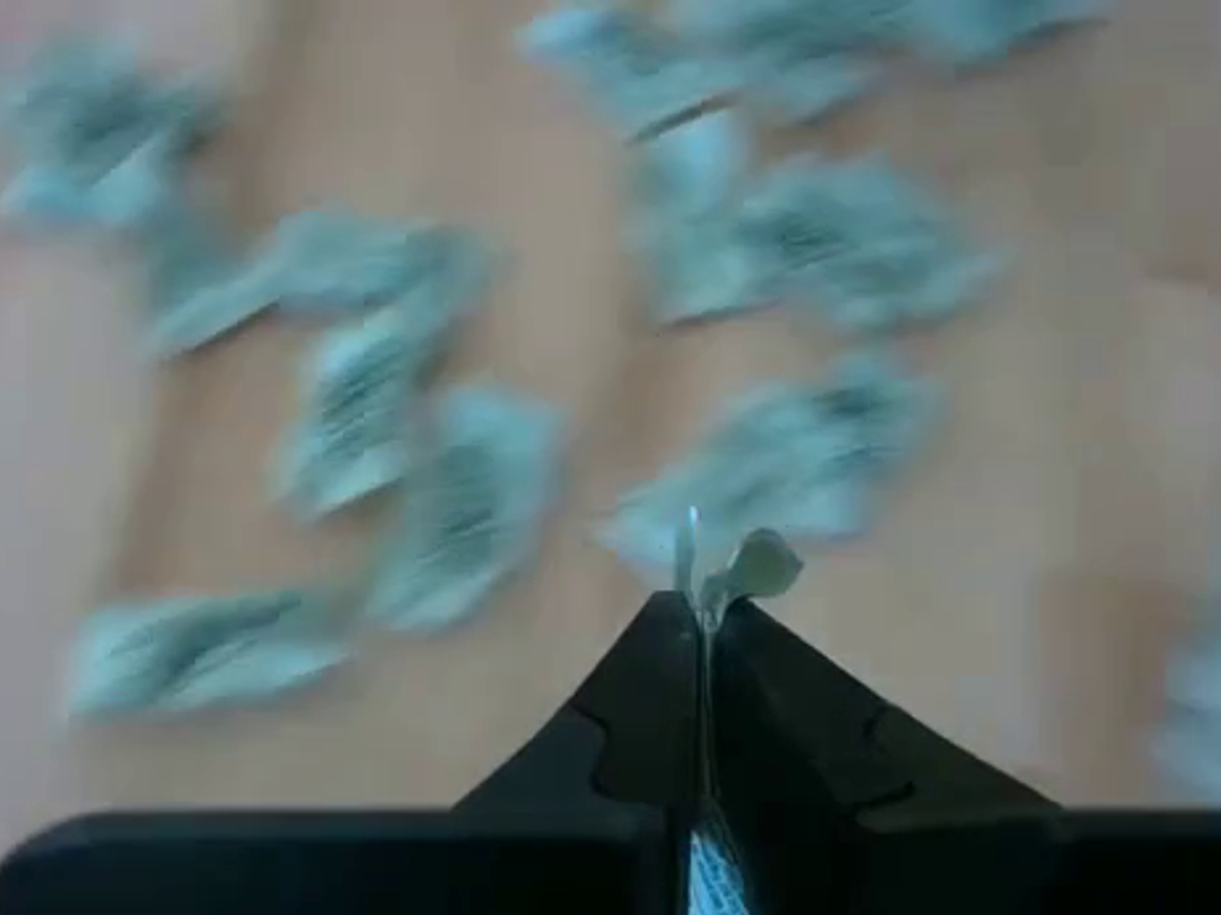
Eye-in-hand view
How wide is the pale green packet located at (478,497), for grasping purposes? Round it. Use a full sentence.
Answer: The real-world width of the pale green packet located at (478,497) is close to 0.03 m.
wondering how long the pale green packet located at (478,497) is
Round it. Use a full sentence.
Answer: The estimated length of the pale green packet located at (478,497) is 0.06 m.
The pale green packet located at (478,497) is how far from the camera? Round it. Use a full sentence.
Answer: Relative to the camera, the pale green packet located at (478,497) sits at a depth of 0.20 m.
